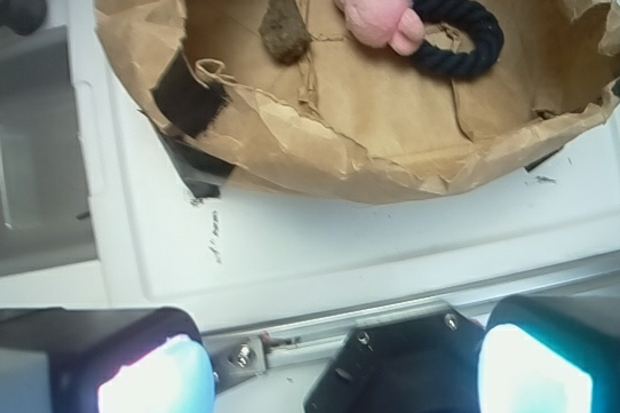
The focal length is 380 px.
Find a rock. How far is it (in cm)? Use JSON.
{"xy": [285, 36], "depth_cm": 24.0}
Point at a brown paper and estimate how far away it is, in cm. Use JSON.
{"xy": [435, 135], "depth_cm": 26.7}
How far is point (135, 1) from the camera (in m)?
0.168
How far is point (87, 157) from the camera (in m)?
0.262
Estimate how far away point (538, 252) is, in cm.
26.3
